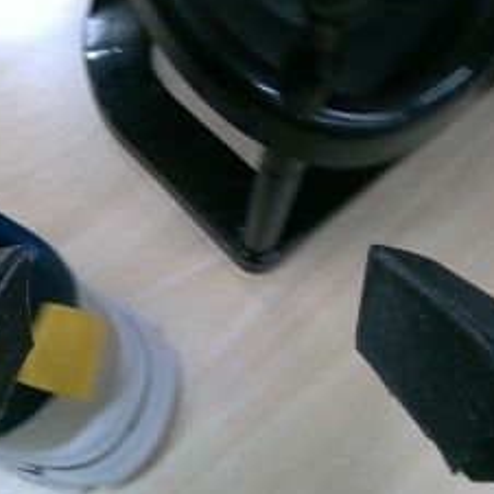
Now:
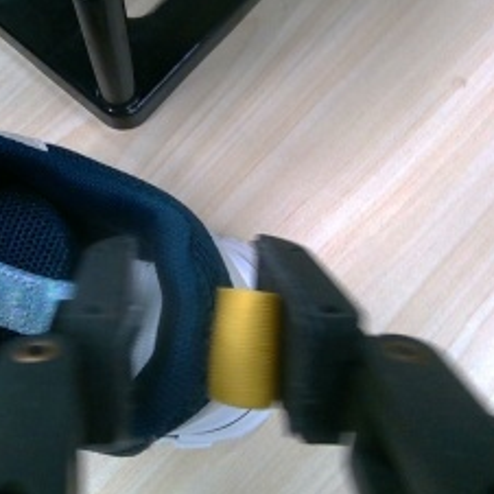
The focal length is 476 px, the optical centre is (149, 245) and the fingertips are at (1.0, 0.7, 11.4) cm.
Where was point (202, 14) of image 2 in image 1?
[336, 185]
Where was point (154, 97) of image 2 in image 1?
[285, 250]
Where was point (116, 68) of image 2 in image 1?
[268, 224]
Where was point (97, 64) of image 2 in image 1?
[254, 219]
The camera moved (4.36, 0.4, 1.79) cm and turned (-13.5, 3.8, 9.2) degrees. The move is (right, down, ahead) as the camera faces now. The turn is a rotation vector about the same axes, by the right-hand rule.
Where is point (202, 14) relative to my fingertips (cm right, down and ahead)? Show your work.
Same point in image 1: (336, 185)
Lens distortion: small
With the camera's turn undone = (336, 185) rotated by (13.5, -3.8, -9.2) degrees = (290, 40)
Parallax in x = 290 − 202 = 88 px
Pixels from centre = 290 − 149 = 141 px
Depth = (focal length × move right − pixels from centre × move ahead) / parallax = (476 × 4.36 − 141 × 1.79) / 88 = (2075.36 − 252.39) / 88 = 1822.97 / 88 = 20.7 cm
Right of the camera = (x − centre x) × depth / focal length = (202 − 149) × 20.7 / 476 = 2.3 cm
Down from the camera = (y − centre y) × depth / focal length = (14 − 245) × 20.7 / 476 = -10.0 cm
Offset = (right, down, depth) − fingertips = (2.3, -10.0, 20.7) − (1.0, 0.7, 11.4) = (1.3, -10.7, 9.3) cm
If I closed now, would that point be between the fingertips? no
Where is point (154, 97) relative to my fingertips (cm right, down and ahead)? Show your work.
Same point in image 1: (285, 250)
Lens distortion: small
With the camera's turn undone = (285, 250) rotated by (13.5, -3.8, -9.2) degrees = (245, 117)
Parallax in x = 245 − 154 = 91 px
Pixels from centre = 245 − 149 = 96 px
Depth = (focal length × move right − pixels from centre × move ahead) / parallax = (476 × 4.36 − 96 × 1.79) / 91 = (2075.36 − 171.84) / 91 = 1903.52 / 91 = 20.9 cm
Right of the camera = (x − centre x) × depth / focal length = (154 − 149) × 20.9 / 476 = 0.2 cm
Down from the camera = (y − centre y) × depth / focal length = (97 − 245) × 20.9 / 476 = -6.5 cm
Offset = (right, down, depth) − fingertips = (0.2, -6.5, 20.9) − (1.0, 0.7, 11.4) = (-0.8, -7.2, 9.5) cm
If I closed now, would that point be between the fingertips? no
